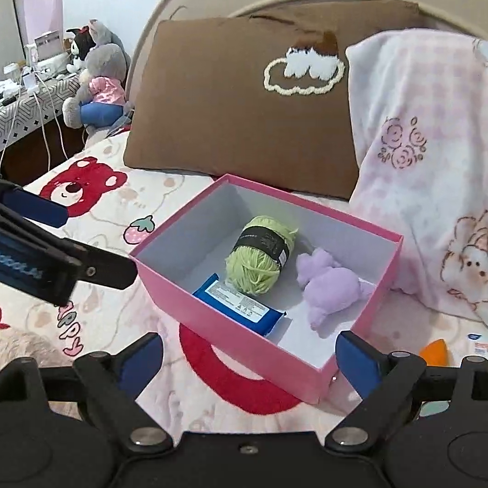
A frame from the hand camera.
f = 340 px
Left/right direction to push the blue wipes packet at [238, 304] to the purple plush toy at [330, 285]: right.
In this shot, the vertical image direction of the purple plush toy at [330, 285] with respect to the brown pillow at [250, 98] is down.
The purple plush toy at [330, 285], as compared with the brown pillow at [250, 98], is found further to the right in the image.
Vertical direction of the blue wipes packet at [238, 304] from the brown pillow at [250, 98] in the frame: down
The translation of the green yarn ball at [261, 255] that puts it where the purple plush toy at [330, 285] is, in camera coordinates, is 88 millimeters to the right, 38 millimeters down and 10 millimeters back.
